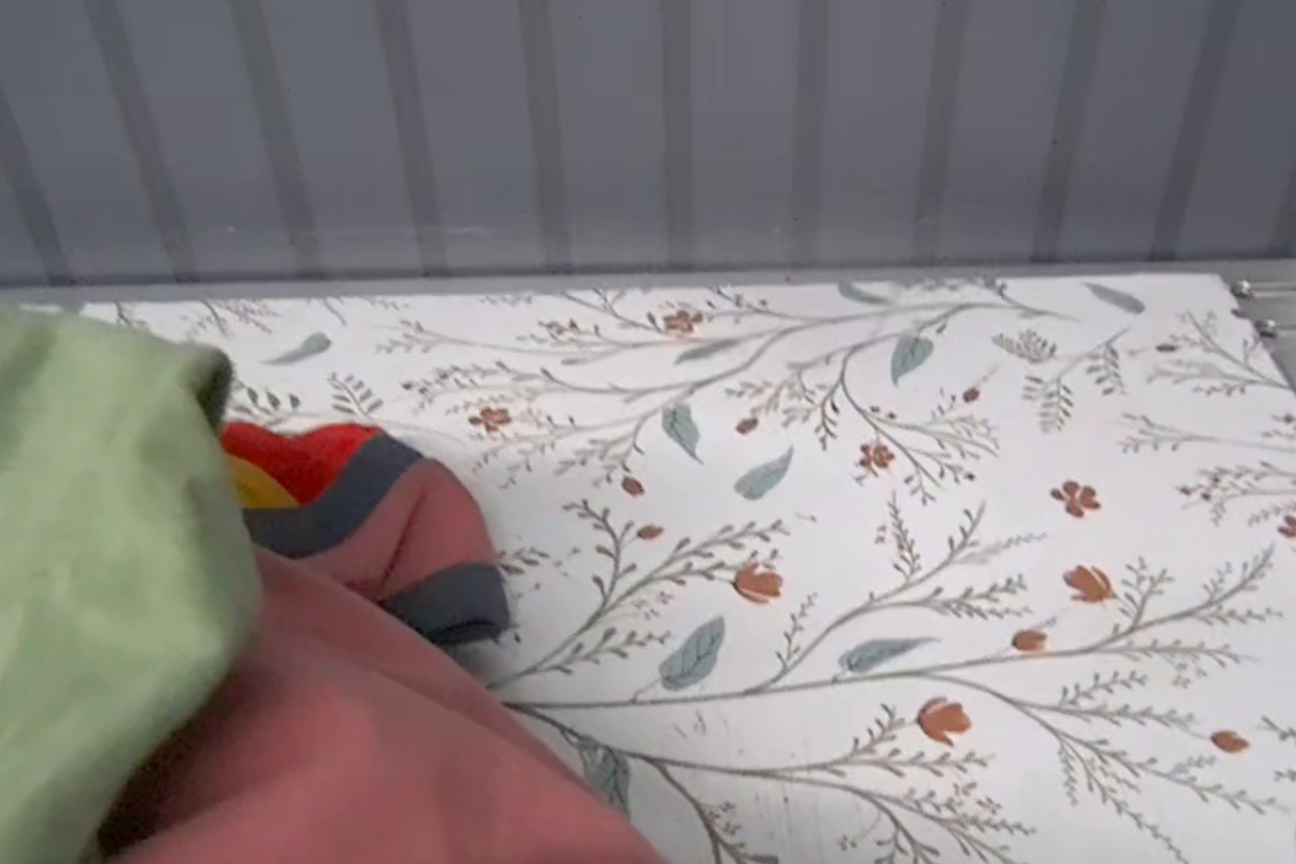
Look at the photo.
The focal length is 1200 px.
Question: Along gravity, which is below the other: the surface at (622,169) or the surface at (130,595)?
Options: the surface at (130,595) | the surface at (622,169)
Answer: the surface at (622,169)

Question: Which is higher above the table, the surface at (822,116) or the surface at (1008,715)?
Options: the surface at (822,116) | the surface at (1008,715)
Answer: the surface at (822,116)

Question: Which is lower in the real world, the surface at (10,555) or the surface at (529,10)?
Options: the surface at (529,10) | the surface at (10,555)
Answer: the surface at (529,10)

